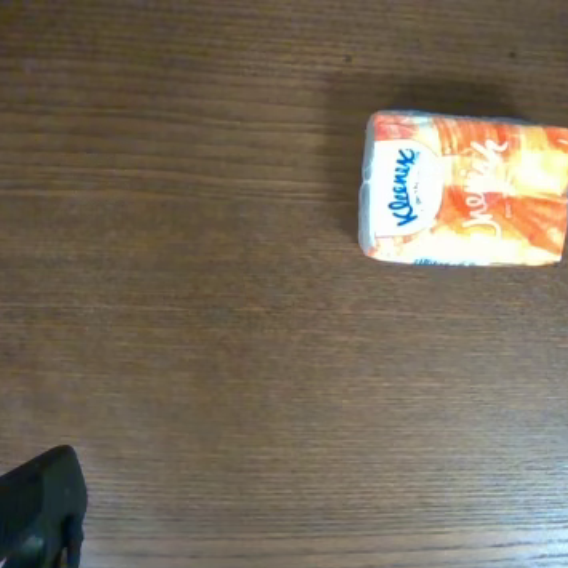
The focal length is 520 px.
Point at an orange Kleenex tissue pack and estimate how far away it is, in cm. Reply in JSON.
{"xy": [464, 191], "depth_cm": 18.9}
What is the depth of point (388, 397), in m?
0.219
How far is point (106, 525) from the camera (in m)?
0.217
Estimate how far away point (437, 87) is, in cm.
20.9
